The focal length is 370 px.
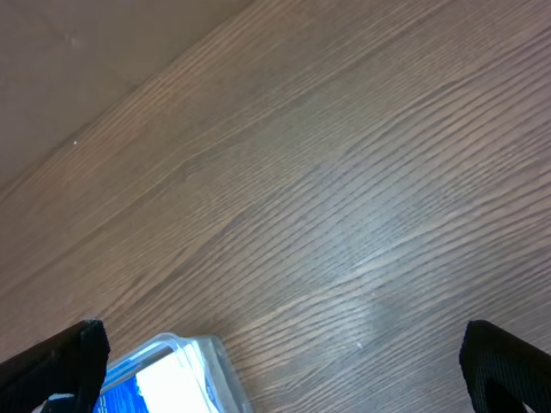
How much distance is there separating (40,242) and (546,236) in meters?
0.636

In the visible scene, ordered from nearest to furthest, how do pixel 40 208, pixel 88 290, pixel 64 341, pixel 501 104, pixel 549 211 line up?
pixel 64 341
pixel 549 211
pixel 501 104
pixel 88 290
pixel 40 208

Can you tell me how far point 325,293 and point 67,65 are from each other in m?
0.422

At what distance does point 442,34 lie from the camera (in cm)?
40.8

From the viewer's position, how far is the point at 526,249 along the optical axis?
345mm

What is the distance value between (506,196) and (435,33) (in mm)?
197

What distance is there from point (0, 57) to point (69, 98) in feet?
0.315

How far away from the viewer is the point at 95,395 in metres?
0.092

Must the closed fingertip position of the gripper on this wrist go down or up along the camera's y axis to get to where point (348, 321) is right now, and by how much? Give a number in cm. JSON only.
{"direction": "down", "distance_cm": 8.6}

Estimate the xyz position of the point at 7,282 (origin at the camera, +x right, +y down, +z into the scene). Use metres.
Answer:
(-0.401, 0.114, 0.556)

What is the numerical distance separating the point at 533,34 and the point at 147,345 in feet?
1.701

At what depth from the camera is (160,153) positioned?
1.666ft

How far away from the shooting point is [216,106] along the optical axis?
49.2cm

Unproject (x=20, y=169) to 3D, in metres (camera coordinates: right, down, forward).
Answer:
(-0.402, -0.059, 0.585)

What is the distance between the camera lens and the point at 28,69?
45.0 cm

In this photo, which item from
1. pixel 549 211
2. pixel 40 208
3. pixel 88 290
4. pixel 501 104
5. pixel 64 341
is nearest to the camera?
pixel 64 341

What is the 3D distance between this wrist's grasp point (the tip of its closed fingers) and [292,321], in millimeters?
325

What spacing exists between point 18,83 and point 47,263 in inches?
9.76

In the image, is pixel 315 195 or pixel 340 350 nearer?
pixel 340 350

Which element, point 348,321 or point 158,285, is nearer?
point 348,321

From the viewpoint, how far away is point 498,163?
1.202 ft

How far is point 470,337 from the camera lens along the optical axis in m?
0.091

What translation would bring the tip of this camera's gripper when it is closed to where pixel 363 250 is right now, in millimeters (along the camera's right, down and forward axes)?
(93, 12, 300)

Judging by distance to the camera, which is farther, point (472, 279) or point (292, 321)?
point (292, 321)

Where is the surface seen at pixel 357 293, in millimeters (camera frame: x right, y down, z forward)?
(86, 91, 389)

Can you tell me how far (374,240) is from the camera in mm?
393

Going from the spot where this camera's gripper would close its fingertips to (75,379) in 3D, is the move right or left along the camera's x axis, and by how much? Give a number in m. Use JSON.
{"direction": "left", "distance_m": 0.045}
